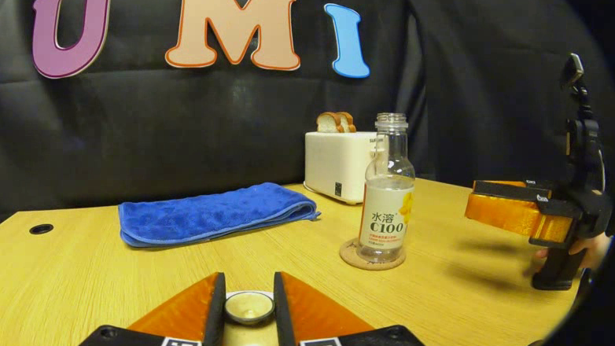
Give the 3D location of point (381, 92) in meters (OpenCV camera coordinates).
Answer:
(0.256, -0.295, 0.779)

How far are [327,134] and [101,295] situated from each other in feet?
1.74

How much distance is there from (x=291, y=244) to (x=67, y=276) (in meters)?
0.32

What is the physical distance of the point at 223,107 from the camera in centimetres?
52.7

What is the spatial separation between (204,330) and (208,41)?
0.59 m

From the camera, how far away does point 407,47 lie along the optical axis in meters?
0.81

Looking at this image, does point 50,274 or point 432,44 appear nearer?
point 50,274

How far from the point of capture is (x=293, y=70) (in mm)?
599

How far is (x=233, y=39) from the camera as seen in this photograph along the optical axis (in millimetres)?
490

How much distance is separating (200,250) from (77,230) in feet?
0.85

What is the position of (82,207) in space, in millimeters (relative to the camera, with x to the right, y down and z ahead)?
(-506, 100, 403)

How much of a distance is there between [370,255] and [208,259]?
209mm

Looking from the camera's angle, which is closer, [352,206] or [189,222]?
[189,222]

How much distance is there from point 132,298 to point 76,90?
19.57 inches

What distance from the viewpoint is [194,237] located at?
0.33m

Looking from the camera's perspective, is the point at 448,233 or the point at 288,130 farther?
the point at 288,130

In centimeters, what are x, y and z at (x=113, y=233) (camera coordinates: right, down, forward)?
(-31.7, 12.3, 31.9)

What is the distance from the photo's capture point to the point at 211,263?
0.28 meters

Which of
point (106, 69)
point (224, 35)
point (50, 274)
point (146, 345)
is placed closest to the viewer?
point (146, 345)

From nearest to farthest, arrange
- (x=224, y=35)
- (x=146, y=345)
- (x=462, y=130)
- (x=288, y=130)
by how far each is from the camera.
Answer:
(x=146, y=345), (x=224, y=35), (x=288, y=130), (x=462, y=130)

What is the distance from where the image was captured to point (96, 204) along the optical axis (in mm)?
421

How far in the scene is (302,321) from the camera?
0.321 ft

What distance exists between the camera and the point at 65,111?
336 mm
